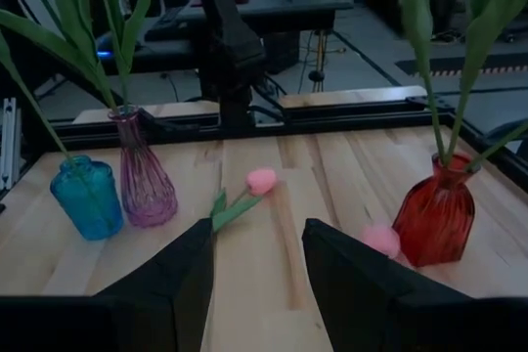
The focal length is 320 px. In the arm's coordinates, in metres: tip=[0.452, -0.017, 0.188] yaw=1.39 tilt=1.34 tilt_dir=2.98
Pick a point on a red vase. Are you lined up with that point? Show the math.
Red vase: at (434, 220)
Where the gripper would land if it went straight down: below the picture
Gap right in the picture ≈ 0.166 m
Gap up in the picture ≈ 0.143 m
Picture right, in the arm's axes = (cos(yaw), sin(yaw)) = (cos(1.39), sin(1.39)) = (0.180, 0.984)
Picture up, in the arm's axes = (-sin(yaw), cos(yaw)) = (-0.984, 0.180)
Move = gap right * picture right + gap up * picture up = 0.166 * (0.180, 0.984) + 0.143 * (-0.984, 0.180) = (-0.111, 0.189) m
New position = tip + move = (0.452, -0.017) + (-0.111, 0.189) = (0.341, 0.172) m
Length of the move = sqrt((-0.111)^2 + 0.189^2) = 0.219 m
Lined up (within 0.02 m)? 0.219 >= 0.02, so no
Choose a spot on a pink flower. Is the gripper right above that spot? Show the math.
Pink flower: at (379, 238)
Where the gripper would land if it went straight down: below the picture
Gap right in the picture ≈ 0.123 m
Gap up in the picture ≈ 0.154 m
Picture right, in the arm's axes = (cos(yaw), sin(yaw)) = (cos(1.39), sin(1.39)) = (0.180, 0.984)
Picture up, in the arm's axes = (-sin(yaw), cos(yaw)) = (-0.984, 0.180)
Move = gap right * picture right + gap up * picture up = 0.123 * (0.180, 0.984) + 0.154 * (-0.984, 0.180) = (-0.129, 0.149) m
New position = tip + move = (0.452, -0.017) + (-0.129, 0.149) = (0.323, 0.132) m
Length of the move = sqrt((-0.129)^2 + 0.149^2) = 0.197 m
Lined up (within 0.02 m)? 0.197 >= 0.02, so no
